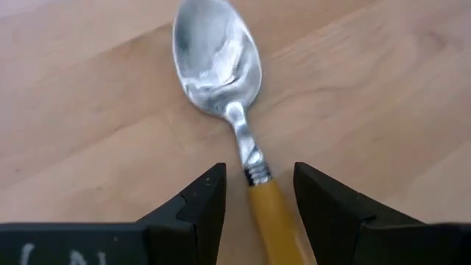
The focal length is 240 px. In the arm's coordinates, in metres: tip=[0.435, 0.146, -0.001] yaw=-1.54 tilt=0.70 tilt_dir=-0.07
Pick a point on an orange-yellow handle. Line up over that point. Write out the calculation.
Orange-yellow handle: pixel (271, 214)
Where the gripper would land: (259, 176)
Offset right in the image ≈ 0.005 m
Offset up in the image ≈ -0.016 m
Image right, in the arm's axes = (cos(yaw), sin(yaw)) = (cos(-1.54), sin(-1.54)) = (0.031, -1.000)
Image up, in the arm's axes = (-sin(yaw), cos(yaw)) = (1.000, 0.031)
Move = offset right × image right + offset up × image up = 0.005 × (0.031, -1.000) + (-0.016) × (1.000, 0.031) = (-0.016, -0.005) m
Target = tip + move = (0.435, 0.146) + (-0.016, -0.005) = (0.419, 0.141) m
Distance to move = √((-0.016)² + (-0.005)²) = 0.017 m
Lined up before the move (within 0.02 m)? 0.017 < 0.02, so yes
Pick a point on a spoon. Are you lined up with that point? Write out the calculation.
Spoon: pixel (224, 70)
Where the gripper would land: (259, 176)
Offset right in the image ≈ -0.016 m
Offset up in the image ≈ 0.052 m
Image right, in the arm's axes = (cos(yaw), sin(yaw)) = (cos(-1.54), sin(-1.54)) = (0.031, -1.000)
Image up, in the arm's axes = (-sin(yaw), cos(yaw)) = (1.000, 0.031)
Move = offset right × image right + offset up × image up = -0.016 × (0.031, -1.000) + 0.052 × (1.000, 0.031) = (0.052, 0.018) m
Target = tip + move = (0.435, 0.146) + (0.052, 0.018) = (0.487, 0.164) m
Distance to move = √(0.052² + 0.018²) = 0.055 m
Lined up (within 0.02 m)? 0.055 ≥ 0.02, so no
